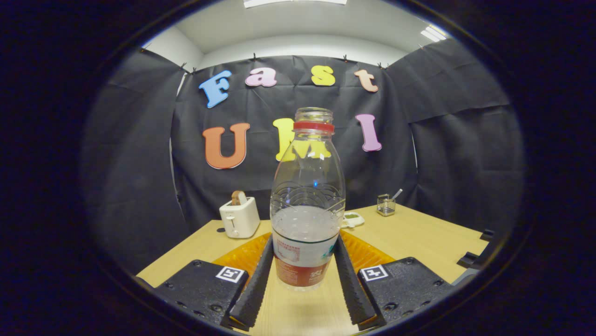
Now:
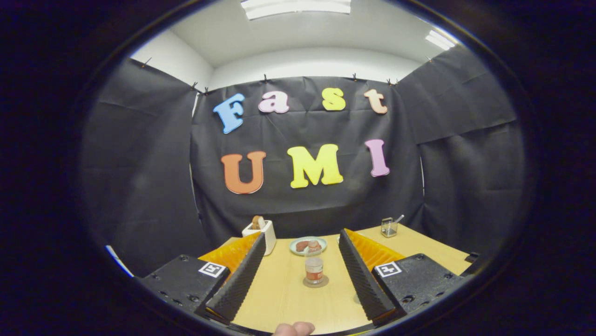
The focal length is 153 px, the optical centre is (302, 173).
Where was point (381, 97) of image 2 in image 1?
[371, 77]
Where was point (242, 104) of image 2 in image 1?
[229, 79]
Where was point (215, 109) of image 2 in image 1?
[201, 86]
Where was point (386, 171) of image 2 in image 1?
[378, 146]
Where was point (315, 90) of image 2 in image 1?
[305, 67]
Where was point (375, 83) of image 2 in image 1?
[365, 65]
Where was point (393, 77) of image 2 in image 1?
[384, 61]
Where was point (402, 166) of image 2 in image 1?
[394, 144]
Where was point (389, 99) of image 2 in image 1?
[380, 80]
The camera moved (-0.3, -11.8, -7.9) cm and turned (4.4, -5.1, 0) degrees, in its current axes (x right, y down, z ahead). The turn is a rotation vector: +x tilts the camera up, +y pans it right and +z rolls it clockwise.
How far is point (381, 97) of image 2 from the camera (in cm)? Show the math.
In image 1: (371, 77)
Lens distortion: too large to triangulate
Depth by eye ≈ 109.9 cm
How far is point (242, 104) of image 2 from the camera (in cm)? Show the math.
In image 1: (229, 79)
Lens distortion: too large to triangulate
Depth by eye ≈ 104.8 cm
